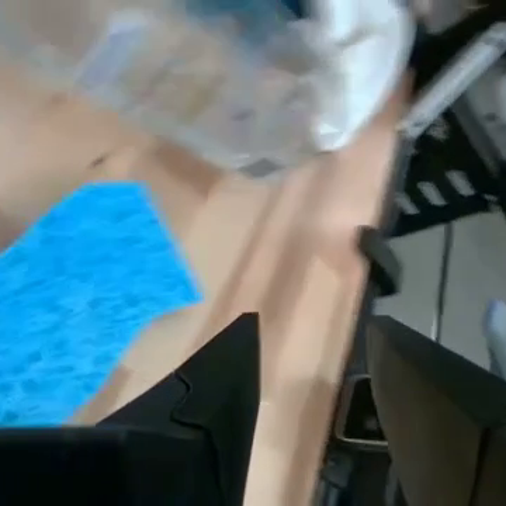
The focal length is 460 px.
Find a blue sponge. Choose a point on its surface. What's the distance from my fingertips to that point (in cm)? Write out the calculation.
Where the fingertips would meet: pixel (320, 337), depth ≈ 11.0 cm
Blue sponge: pixel (20, 323), depth ≈ 15.6 cm
Ahead = object depth − fingertip depth = 15.6 − 11.0 = 4.6 cm
Right of the fingertips ≈ -9.9 cm
Down from the fingertips ≈ 0.4 cm
Distance = √(ahead² + right² + down²) = √(4.6² + (-9.9)² + 0.4²) = 10.9 cm
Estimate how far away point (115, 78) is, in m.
0.181
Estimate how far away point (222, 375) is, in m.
0.072
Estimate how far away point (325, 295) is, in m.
0.313
